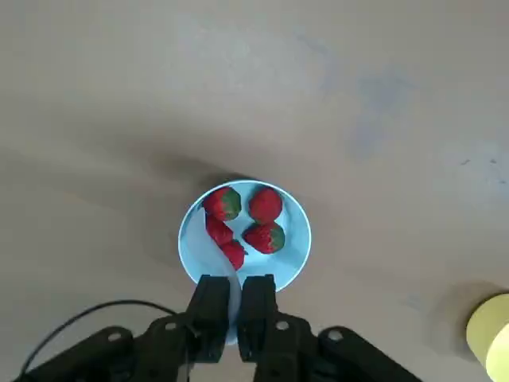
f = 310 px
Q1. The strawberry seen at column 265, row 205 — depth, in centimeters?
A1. About 28.4cm

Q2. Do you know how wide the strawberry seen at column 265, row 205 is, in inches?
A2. About 1.1in

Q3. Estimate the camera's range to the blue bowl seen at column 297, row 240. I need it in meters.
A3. About 0.299m

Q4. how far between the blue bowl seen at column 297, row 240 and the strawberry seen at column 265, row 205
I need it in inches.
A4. About 1.9in

